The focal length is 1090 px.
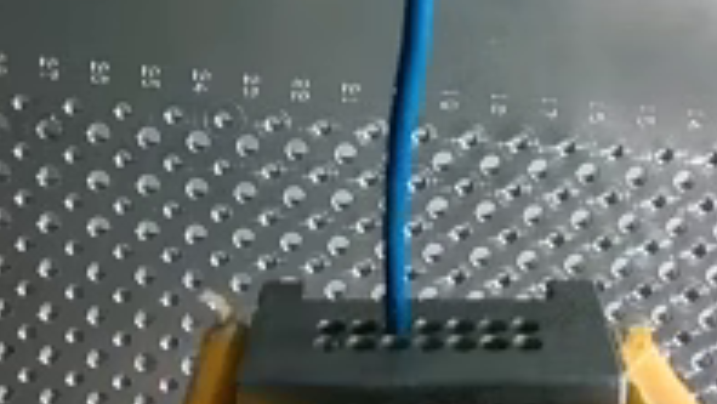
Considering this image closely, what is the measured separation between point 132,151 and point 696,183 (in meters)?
0.23

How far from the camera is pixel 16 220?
461 mm

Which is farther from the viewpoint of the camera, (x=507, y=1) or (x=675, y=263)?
(x=675, y=263)

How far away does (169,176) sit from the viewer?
453mm

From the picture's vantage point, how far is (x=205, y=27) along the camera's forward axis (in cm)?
43.5

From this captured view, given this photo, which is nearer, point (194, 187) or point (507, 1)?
point (507, 1)

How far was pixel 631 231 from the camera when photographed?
454 millimetres

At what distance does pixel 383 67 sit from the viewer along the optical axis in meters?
0.44

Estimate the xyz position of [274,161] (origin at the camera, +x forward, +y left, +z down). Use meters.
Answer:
(0.450, 0.034, -0.016)

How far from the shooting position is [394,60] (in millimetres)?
436

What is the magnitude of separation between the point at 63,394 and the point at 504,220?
0.21 meters

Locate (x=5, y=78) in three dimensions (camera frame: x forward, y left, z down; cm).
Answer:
(44.4, 14.0, -4.9)

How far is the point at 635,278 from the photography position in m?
0.46

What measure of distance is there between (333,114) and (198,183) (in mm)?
64

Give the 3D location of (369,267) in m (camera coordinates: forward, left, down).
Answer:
(0.465, -0.005, 0.028)

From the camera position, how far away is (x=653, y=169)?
0.45 metres

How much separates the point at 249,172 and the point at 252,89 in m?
0.04

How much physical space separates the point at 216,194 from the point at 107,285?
6.3 cm

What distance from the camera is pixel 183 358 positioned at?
47.7cm

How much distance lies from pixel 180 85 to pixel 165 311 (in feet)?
0.32

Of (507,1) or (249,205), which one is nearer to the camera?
(507,1)
